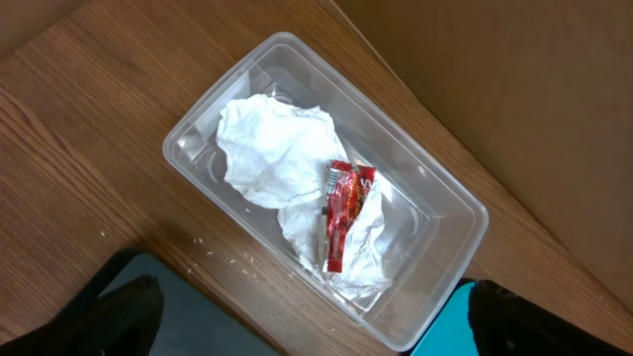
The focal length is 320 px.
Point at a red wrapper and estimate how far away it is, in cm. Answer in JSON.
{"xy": [350, 178], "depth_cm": 39.9}
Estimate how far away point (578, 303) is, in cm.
49.4
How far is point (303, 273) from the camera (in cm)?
34.8
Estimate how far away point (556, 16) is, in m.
0.287
